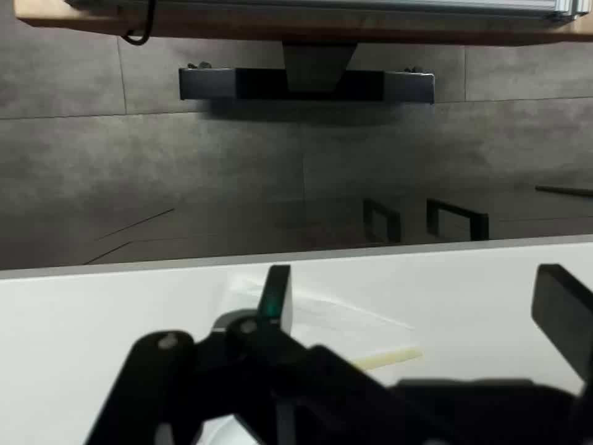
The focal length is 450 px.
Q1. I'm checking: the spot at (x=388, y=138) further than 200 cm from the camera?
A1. No

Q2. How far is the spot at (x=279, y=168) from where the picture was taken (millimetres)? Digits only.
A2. 1293

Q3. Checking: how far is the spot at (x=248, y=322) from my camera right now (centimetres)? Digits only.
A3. 11.9

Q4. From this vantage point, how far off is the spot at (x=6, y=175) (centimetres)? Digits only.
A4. 131.5

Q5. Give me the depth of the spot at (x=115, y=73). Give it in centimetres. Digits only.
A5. 127.1

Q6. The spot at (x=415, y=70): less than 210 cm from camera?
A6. Yes

